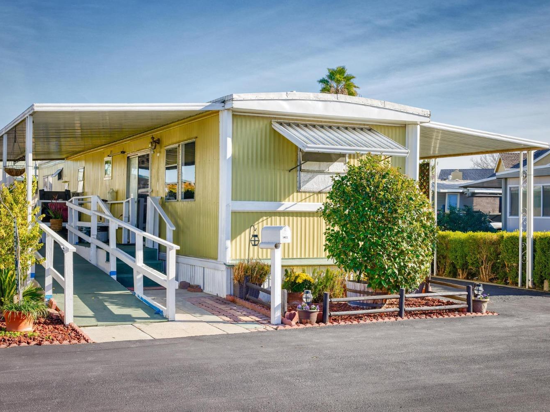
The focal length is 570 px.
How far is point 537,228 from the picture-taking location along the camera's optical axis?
21.1 metres

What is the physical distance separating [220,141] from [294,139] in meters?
1.25

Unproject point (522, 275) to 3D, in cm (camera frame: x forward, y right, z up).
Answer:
(1181, 508, -144)

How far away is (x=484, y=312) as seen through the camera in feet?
28.9

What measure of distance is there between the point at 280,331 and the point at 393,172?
308 centimetres

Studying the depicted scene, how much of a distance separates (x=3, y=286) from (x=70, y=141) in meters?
7.01

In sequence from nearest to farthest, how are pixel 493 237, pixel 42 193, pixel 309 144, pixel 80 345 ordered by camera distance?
pixel 80 345 < pixel 309 144 < pixel 493 237 < pixel 42 193

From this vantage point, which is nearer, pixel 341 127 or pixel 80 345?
pixel 80 345

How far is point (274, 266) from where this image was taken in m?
7.55

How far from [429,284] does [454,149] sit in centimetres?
448

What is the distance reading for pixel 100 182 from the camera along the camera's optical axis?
592 inches

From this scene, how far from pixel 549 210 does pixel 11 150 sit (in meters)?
18.0

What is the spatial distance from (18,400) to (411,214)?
600 cm

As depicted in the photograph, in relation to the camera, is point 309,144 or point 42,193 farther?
point 42,193

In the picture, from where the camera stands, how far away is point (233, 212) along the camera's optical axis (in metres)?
9.45

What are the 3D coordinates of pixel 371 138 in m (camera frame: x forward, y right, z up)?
(10.23, 1.74, 1.22)

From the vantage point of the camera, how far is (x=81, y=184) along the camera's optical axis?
16759mm

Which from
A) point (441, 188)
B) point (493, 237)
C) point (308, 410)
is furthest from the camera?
point (441, 188)

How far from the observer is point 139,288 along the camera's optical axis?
331 inches

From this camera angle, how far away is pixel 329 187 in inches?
406

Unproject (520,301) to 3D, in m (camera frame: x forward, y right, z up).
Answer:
(9.99, 4.26, -1.67)

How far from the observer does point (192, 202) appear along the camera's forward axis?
10.3 metres

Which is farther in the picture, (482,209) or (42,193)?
(482,209)
